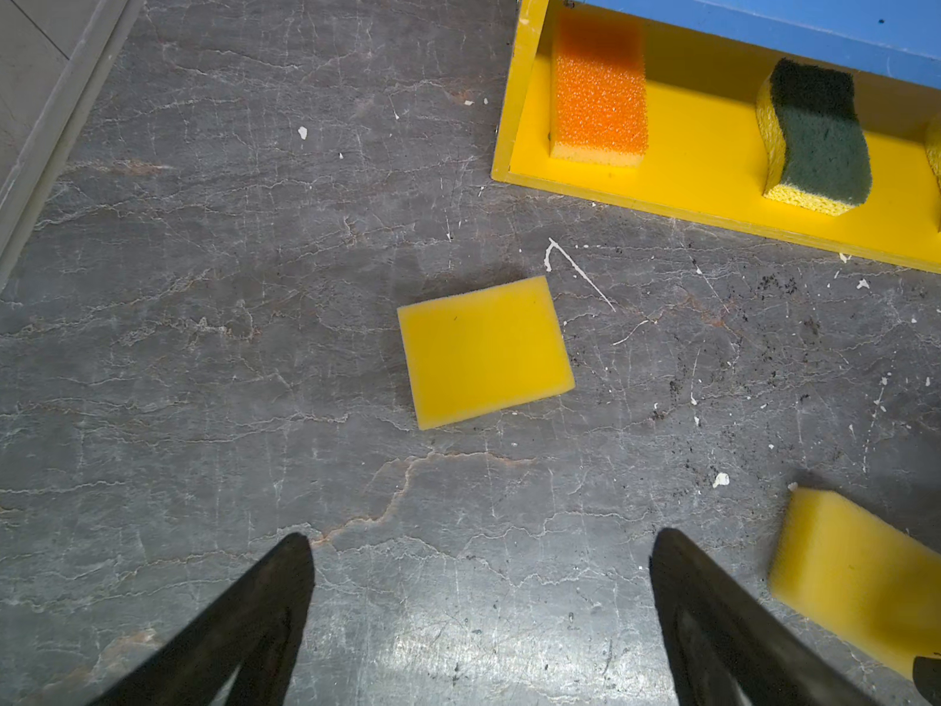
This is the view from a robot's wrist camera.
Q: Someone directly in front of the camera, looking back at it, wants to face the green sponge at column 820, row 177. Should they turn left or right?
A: left
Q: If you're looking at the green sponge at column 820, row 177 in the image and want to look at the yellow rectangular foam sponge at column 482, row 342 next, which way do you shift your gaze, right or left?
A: left
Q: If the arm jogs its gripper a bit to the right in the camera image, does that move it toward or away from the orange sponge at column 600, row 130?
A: toward
